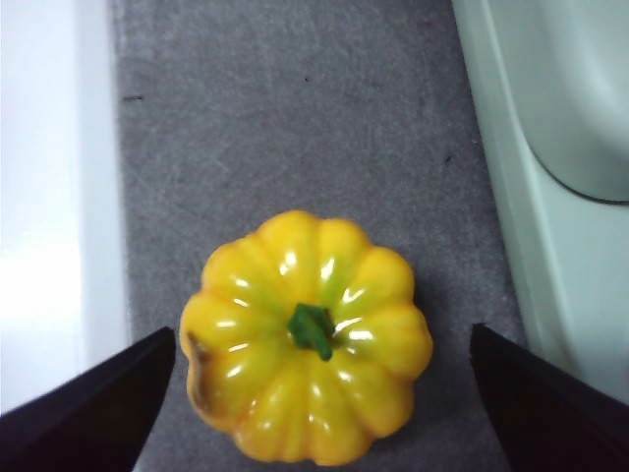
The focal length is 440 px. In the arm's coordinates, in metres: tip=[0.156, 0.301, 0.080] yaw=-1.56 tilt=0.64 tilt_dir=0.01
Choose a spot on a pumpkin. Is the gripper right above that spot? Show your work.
Pumpkin: at (307, 388)
Where the gripper would land: (325, 341)
Offset right in the picture ≈ -0.005 m
Offset up in the picture ≈ -0.012 m
Picture right, in the arm's axes = (cos(yaw), sin(yaw)) = (cos(-1.56), sin(-1.56)) = (0.011, -1.000)
Picture up, in the arm's axes = (-sin(yaw), cos(yaw)) = (1.000, 0.011)
Move = offset right · picture right + offset up · picture up = -0.005 · (0.011, -1.000) + (-0.012) · (1.000, 0.011) = (-0.012, 0.005) m
New position = tip + move = (0.156, 0.301) + (-0.012, 0.005) = (0.144, 0.306) m
Length of the move = √((-0.012)² + 0.005²) = 0.013 m
Lined up (within 0.02 m)? 0.013 < 0.02, so yes
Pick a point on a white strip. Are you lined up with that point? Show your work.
White strip: at (49, 247)
Where the gripper would land: (325, 341)
Offset right in the picture ≈ -0.115 m
Offset up in the picture ≈ 0.039 m
Picture right, in the arm's axes = (cos(yaw), sin(yaw)) = (cos(-1.56), sin(-1.56)) = (0.011, -1.000)
Picture up, in the arm's axes = (-sin(yaw), cos(yaw)) = (1.000, 0.011)
Move = offset right · picture right + offset up · picture up = -0.115 · (0.011, -1.000) + 0.039 · (1.000, 0.011) = (0.038, 0.115) m
New position = tip + move = (0.156, 0.301) + (0.038, 0.115) = (0.194, 0.416) m
Length of the move = √(0.038² + 0.115²) = 0.121 m
Lined up (within 0.02 m)? 0.121 ≥ 0.02, so no
